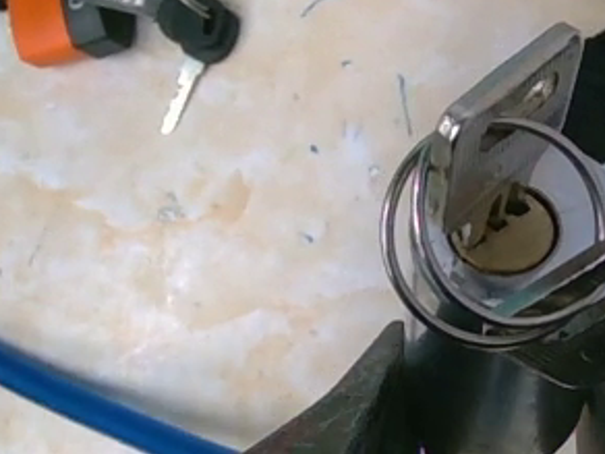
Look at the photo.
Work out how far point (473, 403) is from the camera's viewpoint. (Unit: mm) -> In this image, the depth of point (473, 403) is roughly 110 mm.
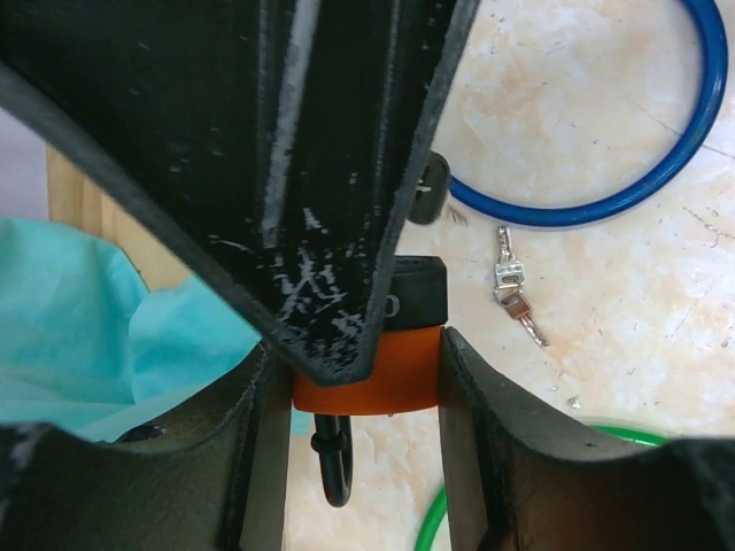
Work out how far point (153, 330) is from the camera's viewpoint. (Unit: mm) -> In this image, the depth of point (153, 330) is roughly 394 mm.
